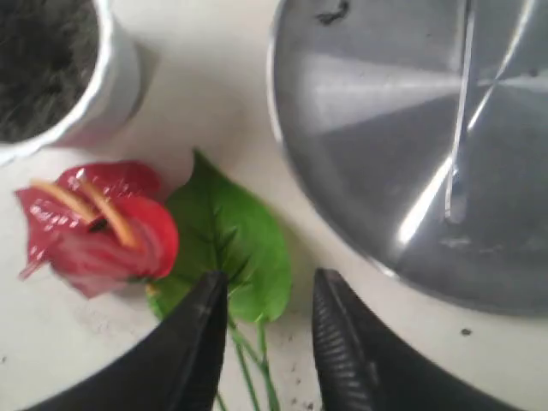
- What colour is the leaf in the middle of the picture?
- Dark green
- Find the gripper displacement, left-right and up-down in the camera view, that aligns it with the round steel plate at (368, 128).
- That's 0.06 meters right and 0.02 meters up.
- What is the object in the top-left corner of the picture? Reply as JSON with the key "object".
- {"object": "white pot or cup with dark contents"}
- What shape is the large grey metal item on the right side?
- It is round, though part of it is cut off by the edge of the picture.
